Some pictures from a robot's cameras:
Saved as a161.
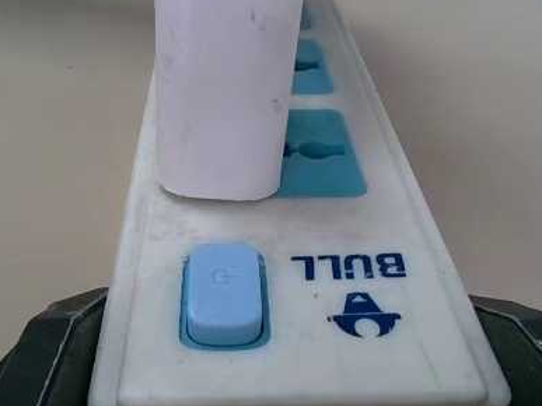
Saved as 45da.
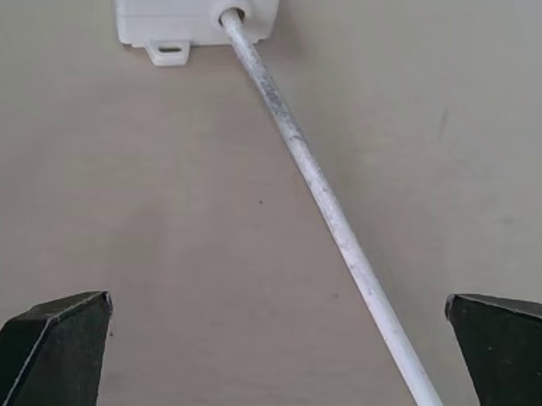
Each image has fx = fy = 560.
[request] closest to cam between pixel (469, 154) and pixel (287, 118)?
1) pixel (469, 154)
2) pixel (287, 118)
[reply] 2
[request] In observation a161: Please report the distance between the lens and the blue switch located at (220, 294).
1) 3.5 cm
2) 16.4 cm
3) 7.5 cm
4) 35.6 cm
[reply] 3
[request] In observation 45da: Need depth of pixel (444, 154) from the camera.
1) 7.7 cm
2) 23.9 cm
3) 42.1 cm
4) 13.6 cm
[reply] 2
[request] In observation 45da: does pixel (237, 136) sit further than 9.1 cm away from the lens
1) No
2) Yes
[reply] 2
